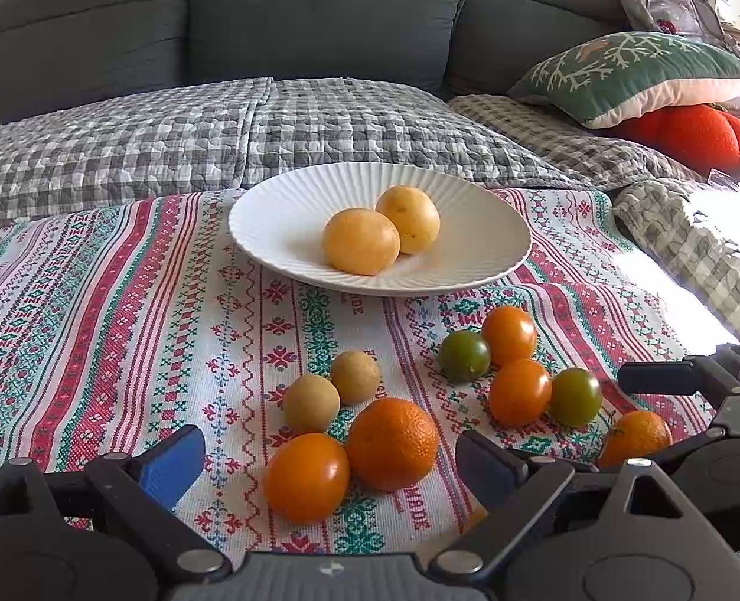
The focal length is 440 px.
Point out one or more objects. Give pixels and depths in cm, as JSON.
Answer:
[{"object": "smooth orange tomato", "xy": [306, 477], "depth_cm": 14.9}, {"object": "patterned tablecloth", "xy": [119, 306], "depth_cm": 24.8}, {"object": "white plate", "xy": [284, 205], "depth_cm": 33.3}]

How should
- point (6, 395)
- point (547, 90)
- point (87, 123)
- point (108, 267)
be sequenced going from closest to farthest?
point (6, 395)
point (108, 267)
point (87, 123)
point (547, 90)

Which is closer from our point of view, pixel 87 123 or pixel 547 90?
pixel 87 123

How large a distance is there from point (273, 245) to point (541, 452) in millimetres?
202

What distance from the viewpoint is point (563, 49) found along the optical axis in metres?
0.820

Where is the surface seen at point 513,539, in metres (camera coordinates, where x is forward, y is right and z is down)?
(0.065, 0.026, 0.040)

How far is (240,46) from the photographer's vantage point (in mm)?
774

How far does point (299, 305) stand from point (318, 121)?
0.277m

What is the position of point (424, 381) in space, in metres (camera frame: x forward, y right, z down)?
(0.229, 0.029, 0.042)

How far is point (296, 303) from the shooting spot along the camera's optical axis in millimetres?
271

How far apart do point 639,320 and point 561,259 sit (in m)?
0.089

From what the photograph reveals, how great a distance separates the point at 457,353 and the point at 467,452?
0.096 meters

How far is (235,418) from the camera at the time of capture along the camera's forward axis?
19.5cm

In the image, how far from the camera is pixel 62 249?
0.320 metres

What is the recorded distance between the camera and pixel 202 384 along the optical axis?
20.2 cm

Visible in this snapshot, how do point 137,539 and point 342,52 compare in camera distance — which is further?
point 342,52

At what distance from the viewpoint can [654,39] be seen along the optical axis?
483 mm

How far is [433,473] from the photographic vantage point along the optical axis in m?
0.178
